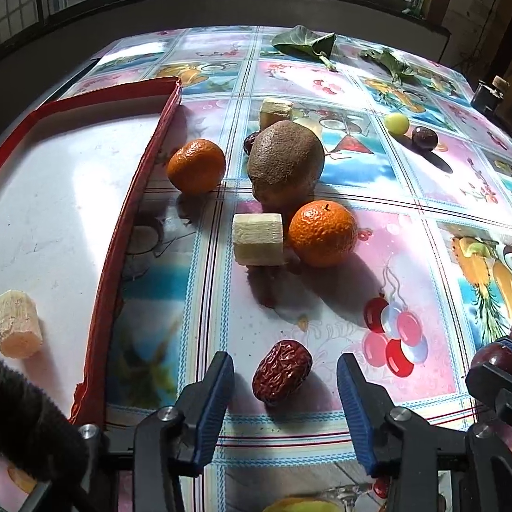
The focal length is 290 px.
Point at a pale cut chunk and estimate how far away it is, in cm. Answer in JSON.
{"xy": [257, 246], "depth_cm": 13.0}
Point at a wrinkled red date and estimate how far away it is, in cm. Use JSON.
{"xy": [282, 370], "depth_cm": 10.9}
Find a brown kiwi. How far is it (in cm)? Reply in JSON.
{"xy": [287, 162], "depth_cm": 14.5}
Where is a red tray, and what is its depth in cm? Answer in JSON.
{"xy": [122, 232], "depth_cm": 12.3}
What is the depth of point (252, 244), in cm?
12.9
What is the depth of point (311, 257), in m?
0.136
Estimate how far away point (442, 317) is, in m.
0.149
